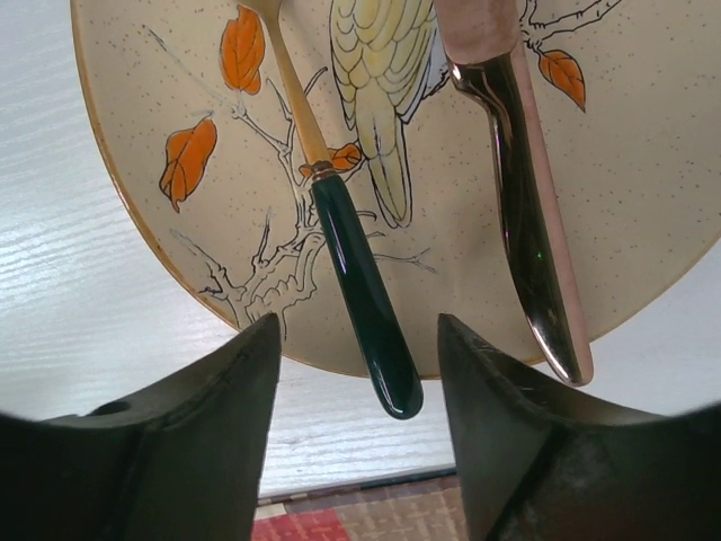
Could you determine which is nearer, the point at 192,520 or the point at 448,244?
the point at 192,520

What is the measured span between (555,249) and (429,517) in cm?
15.5

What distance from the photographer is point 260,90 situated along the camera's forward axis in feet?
0.467

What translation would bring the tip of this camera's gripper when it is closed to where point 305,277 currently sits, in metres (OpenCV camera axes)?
(-0.019, -0.016, 0.011)

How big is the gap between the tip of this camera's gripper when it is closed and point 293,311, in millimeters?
26

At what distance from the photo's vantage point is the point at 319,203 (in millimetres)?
135

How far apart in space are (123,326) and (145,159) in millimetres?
84

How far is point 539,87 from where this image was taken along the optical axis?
13.6cm

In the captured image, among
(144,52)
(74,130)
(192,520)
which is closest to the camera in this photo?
(192,520)

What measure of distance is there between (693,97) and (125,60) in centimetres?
17.0

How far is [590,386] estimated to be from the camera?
0.183 meters

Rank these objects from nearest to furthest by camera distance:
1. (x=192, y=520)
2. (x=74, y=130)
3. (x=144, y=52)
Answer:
(x=192, y=520)
(x=144, y=52)
(x=74, y=130)

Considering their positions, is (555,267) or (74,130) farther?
(74,130)

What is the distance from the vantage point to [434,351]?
6.13 inches

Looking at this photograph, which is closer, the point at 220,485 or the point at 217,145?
the point at 220,485

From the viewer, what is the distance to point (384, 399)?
14.7cm

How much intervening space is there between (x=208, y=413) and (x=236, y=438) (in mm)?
21

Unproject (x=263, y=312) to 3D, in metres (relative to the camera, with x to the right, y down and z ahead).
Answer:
(-0.036, 0.015, 0.158)

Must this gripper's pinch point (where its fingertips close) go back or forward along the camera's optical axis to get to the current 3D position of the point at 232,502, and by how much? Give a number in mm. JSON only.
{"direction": "back", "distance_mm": 49}

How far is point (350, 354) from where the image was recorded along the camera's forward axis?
0.158 meters

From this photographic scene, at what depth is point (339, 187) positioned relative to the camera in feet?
0.438

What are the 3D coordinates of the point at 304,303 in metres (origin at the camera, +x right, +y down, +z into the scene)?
(-0.022, 0.012, 0.161)

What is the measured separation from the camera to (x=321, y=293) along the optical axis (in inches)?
6.34

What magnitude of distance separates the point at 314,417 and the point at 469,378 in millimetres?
107

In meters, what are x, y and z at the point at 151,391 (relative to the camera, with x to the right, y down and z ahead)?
(-0.042, 0.024, 0.085)

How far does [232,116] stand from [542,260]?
11.0 cm

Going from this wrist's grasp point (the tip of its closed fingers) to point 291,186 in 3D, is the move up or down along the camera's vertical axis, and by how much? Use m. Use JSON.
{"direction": "up", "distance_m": 0.048}
